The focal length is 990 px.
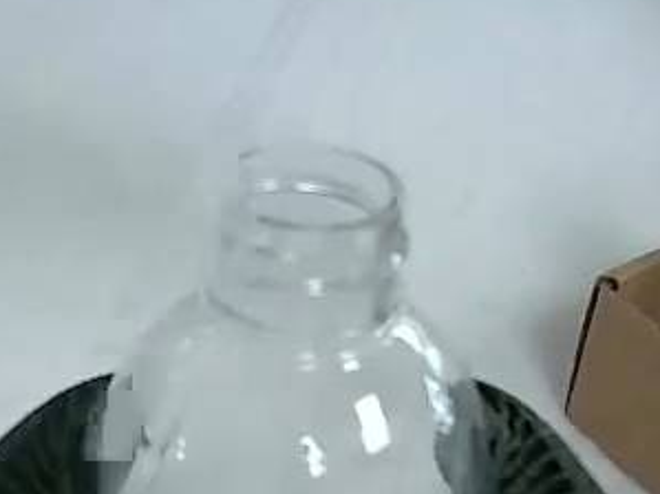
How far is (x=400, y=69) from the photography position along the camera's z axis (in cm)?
44.7

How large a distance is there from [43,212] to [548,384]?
7.14 inches

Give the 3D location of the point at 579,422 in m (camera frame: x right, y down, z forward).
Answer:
(0.068, 0.048, 0.274)

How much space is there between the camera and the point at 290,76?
437 millimetres

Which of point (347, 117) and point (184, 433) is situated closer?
point (184, 433)

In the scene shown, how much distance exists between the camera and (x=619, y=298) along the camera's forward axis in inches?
9.46

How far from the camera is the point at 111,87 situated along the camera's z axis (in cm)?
42.2

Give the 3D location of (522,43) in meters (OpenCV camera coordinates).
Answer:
(0.090, -0.096, 0.471)

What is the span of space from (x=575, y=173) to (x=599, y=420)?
5.50 inches

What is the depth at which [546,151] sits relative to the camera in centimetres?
39.4

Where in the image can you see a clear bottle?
(279,470)

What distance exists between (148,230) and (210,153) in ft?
0.180

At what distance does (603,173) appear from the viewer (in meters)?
0.383

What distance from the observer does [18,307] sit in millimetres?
306

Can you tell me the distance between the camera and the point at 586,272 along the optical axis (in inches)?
13.17

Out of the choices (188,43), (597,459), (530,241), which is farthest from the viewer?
(188,43)

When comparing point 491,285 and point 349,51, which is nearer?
point 491,285

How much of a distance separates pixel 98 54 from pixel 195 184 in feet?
0.378
